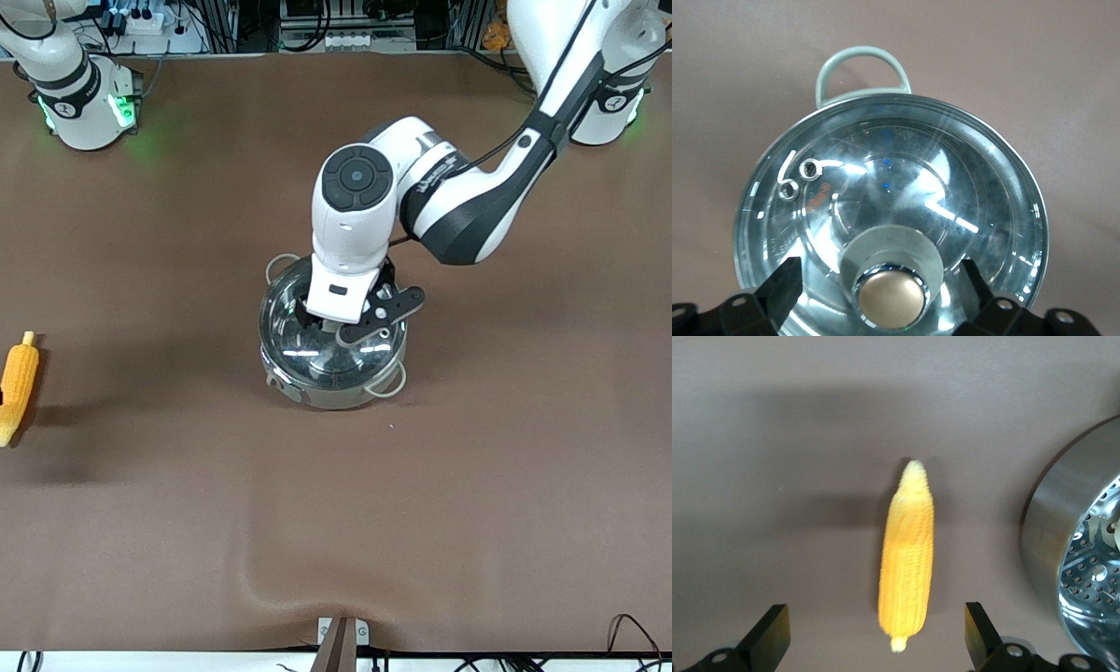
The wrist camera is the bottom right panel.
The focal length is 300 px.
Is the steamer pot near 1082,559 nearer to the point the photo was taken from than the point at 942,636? yes
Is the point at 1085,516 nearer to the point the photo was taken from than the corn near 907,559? yes
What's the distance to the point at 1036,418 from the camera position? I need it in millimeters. 257 millimeters
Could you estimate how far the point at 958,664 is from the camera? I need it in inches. 14.2 inches
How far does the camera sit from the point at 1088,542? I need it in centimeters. 29.1 centimeters
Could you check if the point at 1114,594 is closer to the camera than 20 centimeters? no
